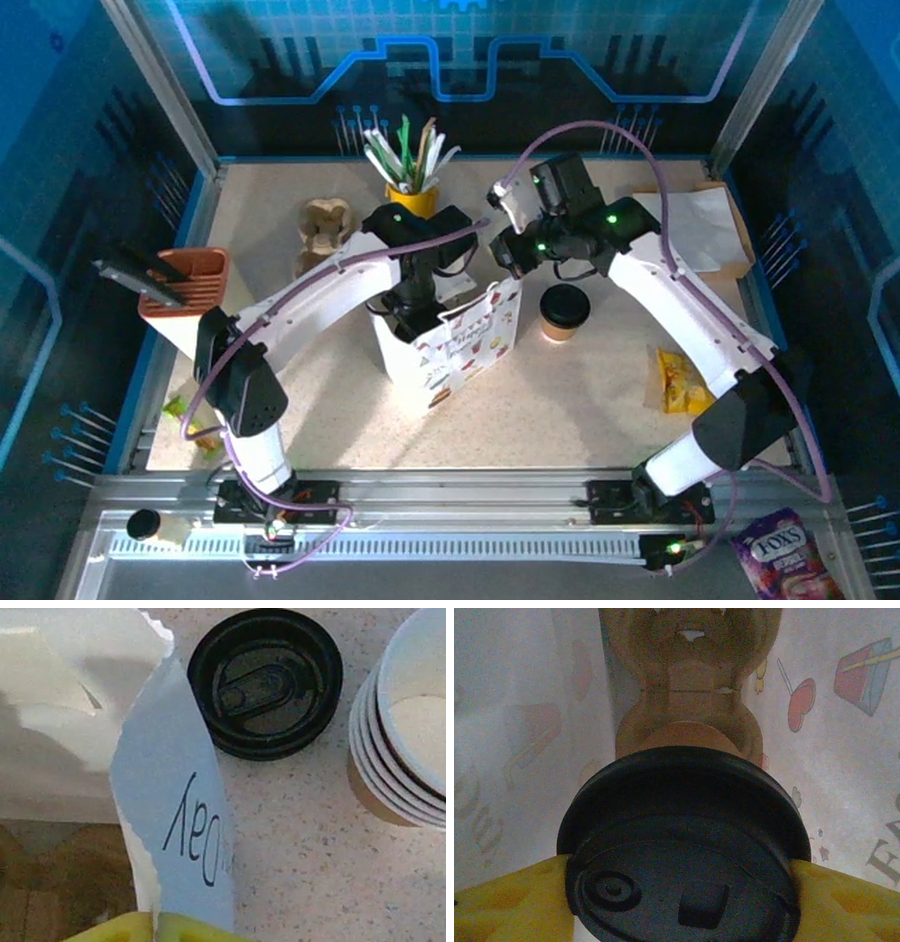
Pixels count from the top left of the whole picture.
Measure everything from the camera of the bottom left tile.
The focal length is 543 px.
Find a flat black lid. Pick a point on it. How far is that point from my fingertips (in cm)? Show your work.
Where the fingertips would meet: pixel (153, 939), depth: about 9.3 cm
Flat black lid: pixel (267, 682), depth: about 33.0 cm
Forward = object depth - fingertip depth = 33.0 - 9.3 = 23.7 cm
Right of the fingertips: about 7.3 cm
Down from the fingertips: about -6.9 cm
Total distance = sqrt(forward^2 + right^2 + down^2) = sqrt(23.7^2 + 7.3^2 + (-6.9)^2) = 25.7 cm
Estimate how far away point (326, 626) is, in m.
0.36
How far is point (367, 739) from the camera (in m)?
0.23
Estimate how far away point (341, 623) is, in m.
0.36
